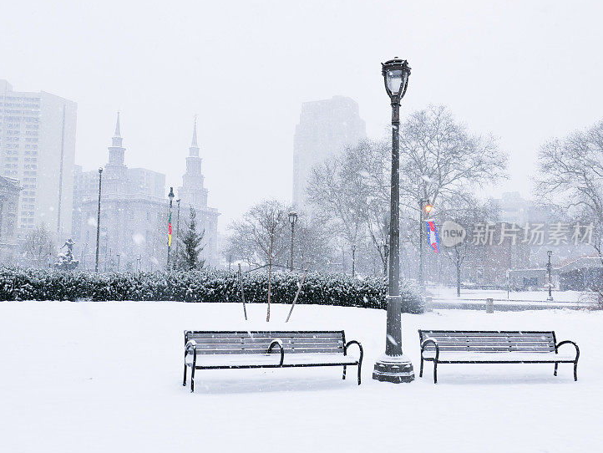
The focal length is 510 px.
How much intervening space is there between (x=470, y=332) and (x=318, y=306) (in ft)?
30.5

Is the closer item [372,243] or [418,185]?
[418,185]

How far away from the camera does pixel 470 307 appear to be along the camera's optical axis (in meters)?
34.0

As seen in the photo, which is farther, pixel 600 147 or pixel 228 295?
pixel 600 147

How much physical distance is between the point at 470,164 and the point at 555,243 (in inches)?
1356

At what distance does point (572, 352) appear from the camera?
41.2 feet

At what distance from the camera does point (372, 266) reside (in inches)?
2670

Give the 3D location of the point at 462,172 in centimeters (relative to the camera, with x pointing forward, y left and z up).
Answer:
(3822, -1198, 401)

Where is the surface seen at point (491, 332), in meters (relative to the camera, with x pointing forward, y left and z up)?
(9.30, -3.46, -1.92)

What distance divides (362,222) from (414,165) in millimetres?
8665

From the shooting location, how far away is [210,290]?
18.2 metres

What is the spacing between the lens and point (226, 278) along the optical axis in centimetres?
1857

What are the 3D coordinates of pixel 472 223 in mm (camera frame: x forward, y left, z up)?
(49472, -16492, 279)

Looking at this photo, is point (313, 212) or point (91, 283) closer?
point (91, 283)

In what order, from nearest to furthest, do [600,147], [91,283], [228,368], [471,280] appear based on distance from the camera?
[228,368] → [91,283] → [600,147] → [471,280]

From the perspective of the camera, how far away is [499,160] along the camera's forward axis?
124ft

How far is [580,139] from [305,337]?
3560 cm

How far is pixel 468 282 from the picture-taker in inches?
2999

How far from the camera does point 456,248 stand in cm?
5346

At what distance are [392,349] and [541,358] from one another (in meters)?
2.92

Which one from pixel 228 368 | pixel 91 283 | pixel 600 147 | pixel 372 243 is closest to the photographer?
pixel 228 368

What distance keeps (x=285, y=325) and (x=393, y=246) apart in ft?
21.0

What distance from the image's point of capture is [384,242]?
124 feet
